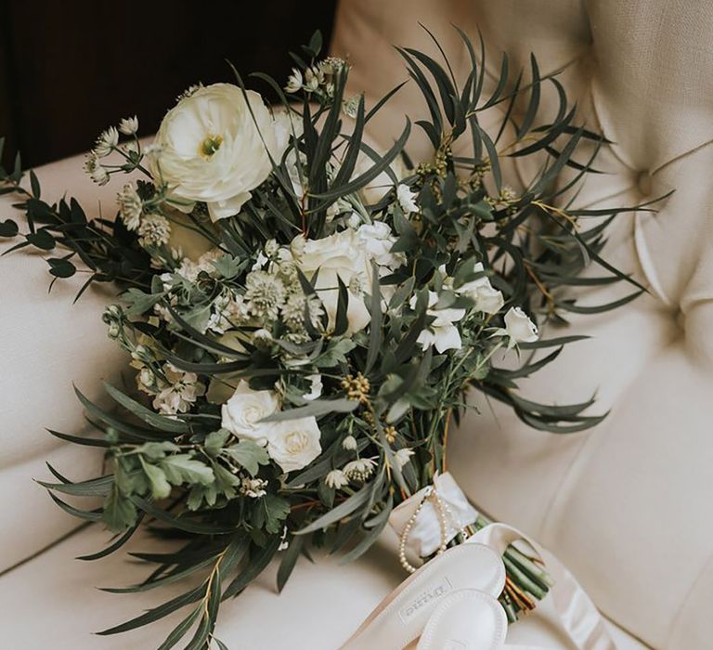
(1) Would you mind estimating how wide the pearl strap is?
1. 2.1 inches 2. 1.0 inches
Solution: 1
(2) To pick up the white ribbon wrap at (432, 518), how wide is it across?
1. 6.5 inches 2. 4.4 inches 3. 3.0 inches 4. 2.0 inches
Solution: 4
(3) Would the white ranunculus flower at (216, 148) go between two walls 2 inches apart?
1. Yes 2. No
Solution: 2
